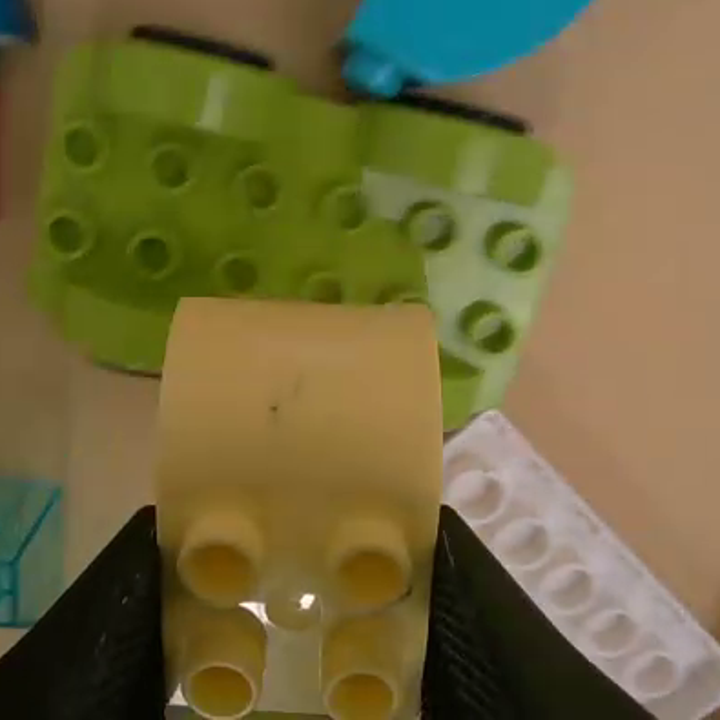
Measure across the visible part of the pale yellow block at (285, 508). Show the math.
Physical size ≈ 3.2 cm
Endpoints: (158, 507), (435, 511)
Size in the image = √((435 - 158)² + (511 - 507)²) = 277 px
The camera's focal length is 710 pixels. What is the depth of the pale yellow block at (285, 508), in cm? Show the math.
Distance = focal length × physical size / size in the image = 710 × 3.2 / 277 = 8.2 cm
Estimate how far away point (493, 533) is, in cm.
15.9
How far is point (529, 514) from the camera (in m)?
0.160
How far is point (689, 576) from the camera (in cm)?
17.3
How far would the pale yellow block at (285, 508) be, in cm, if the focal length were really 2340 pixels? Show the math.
Distance = focal length × physical size / size in the image = 2340 × 3.2 / 277 = 27.0 cm
